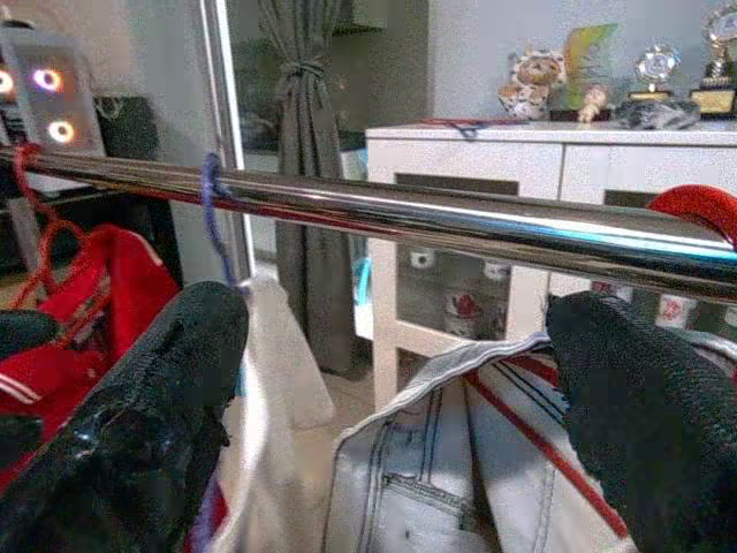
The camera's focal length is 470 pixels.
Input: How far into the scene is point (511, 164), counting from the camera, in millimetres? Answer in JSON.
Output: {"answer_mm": 713}
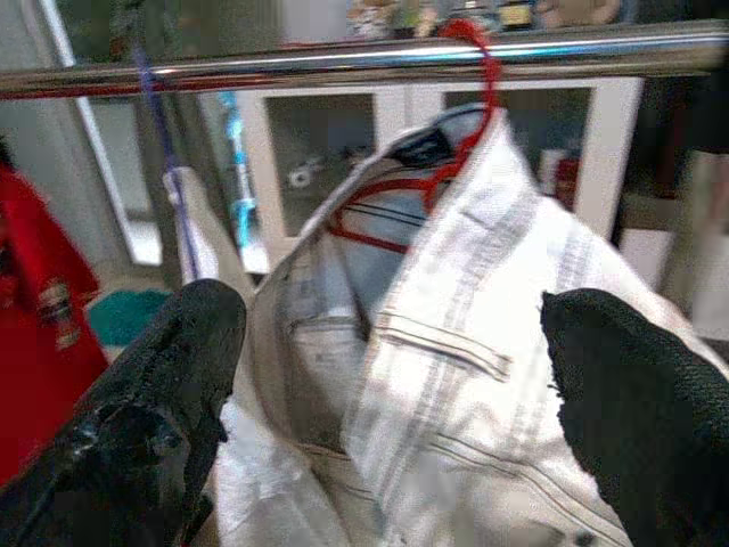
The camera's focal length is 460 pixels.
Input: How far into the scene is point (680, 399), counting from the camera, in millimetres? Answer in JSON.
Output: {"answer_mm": 63}
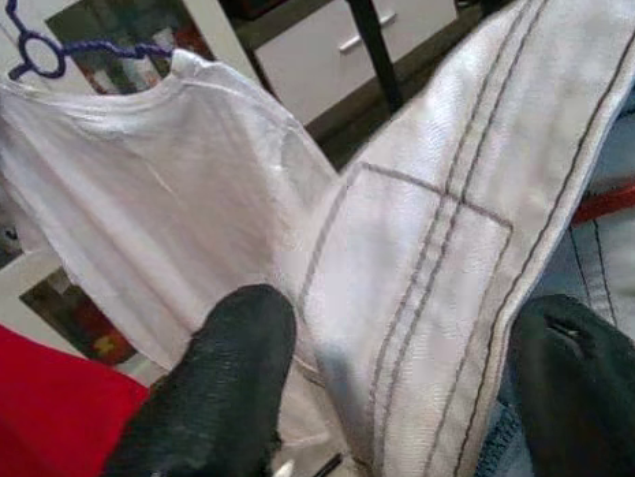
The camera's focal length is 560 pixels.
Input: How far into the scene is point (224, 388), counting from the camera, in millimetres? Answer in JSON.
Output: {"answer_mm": 69}
